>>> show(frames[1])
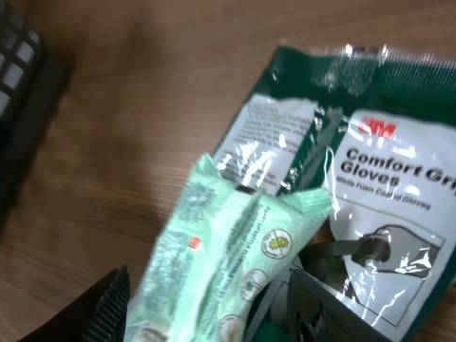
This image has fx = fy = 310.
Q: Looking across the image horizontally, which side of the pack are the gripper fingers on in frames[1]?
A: left
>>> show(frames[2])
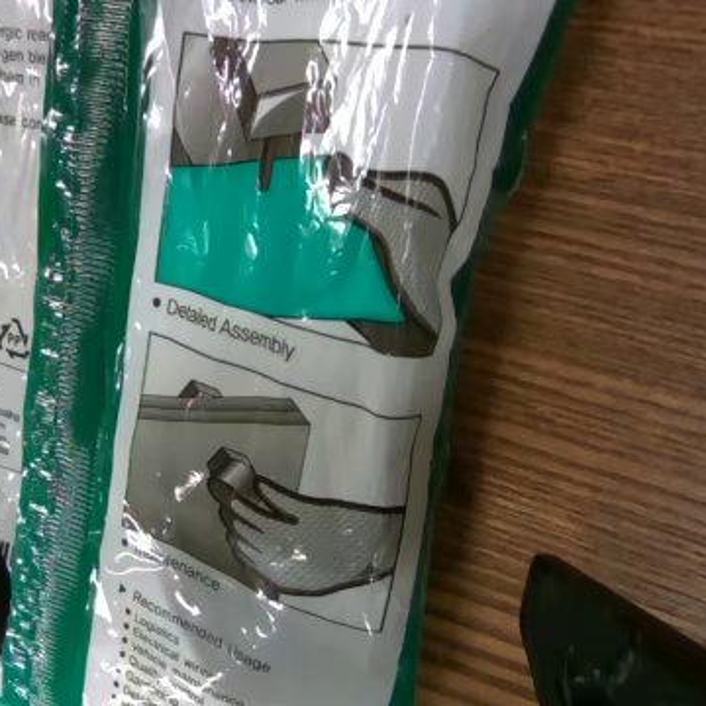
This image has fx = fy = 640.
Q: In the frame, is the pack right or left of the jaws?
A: left
